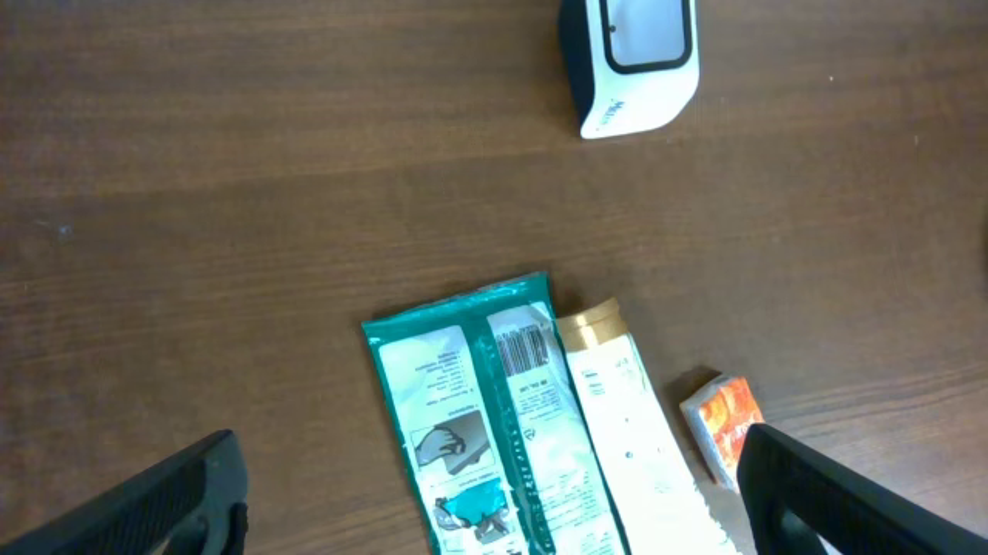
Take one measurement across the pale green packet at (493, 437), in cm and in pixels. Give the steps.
True span ≈ 12.9 cm
Opposite edges: (406, 462), (579, 413)
Span in pixels = sqrt((579 - 406)^2 + (462 - 413)^2) = 180 px
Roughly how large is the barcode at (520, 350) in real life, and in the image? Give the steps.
True span ≈ 3.5 cm
Opposite edges: (500, 357), (544, 344)
Span in pixels = sqrt((544 - 500)^2 + (357 - 344)^2) = 46 px
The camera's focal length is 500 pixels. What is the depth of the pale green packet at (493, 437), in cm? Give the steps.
Depth = focal length * true span / span in pixels = 500 * 12.9 / 180 = 35.8 cm
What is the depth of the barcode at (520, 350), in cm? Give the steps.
Depth = focal length * true span / span in pixels = 500 * 3.5 / 46 = 38.0 cm
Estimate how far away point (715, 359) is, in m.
0.42
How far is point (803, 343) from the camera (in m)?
0.44
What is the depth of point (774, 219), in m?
0.45
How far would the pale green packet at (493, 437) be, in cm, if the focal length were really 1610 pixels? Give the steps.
Depth = focal length * true span / span in pixels = 1610 * 12.9 / 180 = 115.4 cm
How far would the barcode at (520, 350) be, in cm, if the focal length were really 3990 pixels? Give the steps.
Depth = focal length * true span / span in pixels = 3990 * 3.5 / 46 = 303.6 cm
